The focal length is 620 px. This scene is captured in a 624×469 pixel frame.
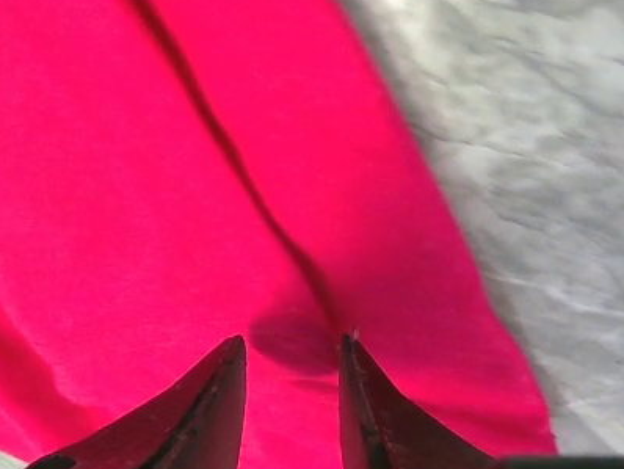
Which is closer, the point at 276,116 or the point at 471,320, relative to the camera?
the point at 276,116

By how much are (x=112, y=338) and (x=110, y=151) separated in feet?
0.205

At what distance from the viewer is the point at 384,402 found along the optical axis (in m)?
0.100

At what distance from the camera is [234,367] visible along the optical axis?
127mm

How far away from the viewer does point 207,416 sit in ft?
0.317

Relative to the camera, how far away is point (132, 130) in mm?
130

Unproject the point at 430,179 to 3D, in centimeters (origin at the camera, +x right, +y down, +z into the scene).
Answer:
(2.3, -1.1, 12.3)

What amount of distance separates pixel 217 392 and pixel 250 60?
61 mm

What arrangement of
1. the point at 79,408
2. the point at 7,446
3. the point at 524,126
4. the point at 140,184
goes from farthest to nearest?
the point at 7,446 → the point at 79,408 → the point at 140,184 → the point at 524,126

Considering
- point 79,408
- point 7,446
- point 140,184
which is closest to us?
point 140,184

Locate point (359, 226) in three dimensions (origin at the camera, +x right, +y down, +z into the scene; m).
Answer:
(0.010, -0.002, 0.134)

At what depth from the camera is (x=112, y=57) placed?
0.121 metres

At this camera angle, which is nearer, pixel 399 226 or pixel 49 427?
pixel 399 226

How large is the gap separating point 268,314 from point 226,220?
0.095ft

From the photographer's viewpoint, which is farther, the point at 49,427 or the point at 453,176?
the point at 49,427

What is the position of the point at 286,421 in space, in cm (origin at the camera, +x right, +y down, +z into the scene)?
(-0.8, 5.7, 18.6)

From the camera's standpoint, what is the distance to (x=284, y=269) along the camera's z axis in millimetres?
145

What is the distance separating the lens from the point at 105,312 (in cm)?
16.8

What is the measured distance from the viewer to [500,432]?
0.167 metres

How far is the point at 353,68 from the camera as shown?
0.371ft

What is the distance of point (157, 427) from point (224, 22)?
0.233 feet

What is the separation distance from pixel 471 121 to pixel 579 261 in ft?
0.135

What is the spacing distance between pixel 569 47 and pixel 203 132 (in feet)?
0.229
